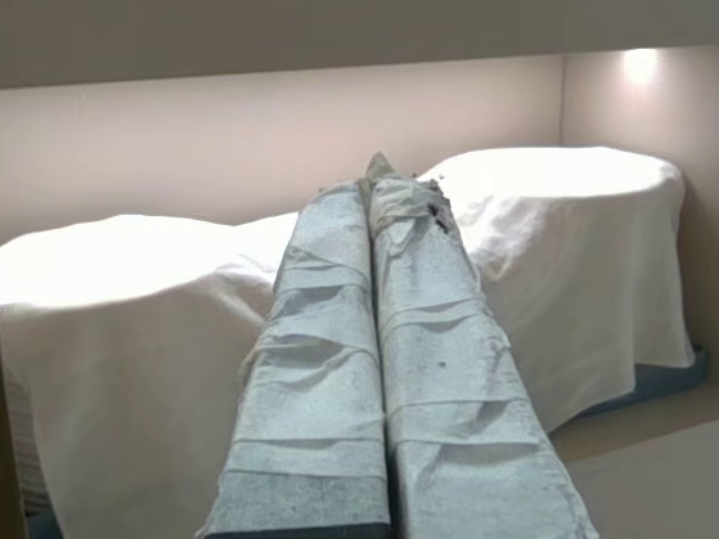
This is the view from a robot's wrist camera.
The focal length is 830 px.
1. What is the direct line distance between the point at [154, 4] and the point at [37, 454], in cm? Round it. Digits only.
38
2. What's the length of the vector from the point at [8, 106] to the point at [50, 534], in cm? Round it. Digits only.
43
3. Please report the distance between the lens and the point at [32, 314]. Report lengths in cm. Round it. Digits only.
64
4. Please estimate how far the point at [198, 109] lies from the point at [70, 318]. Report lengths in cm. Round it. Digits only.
34
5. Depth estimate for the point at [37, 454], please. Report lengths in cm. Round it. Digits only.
66
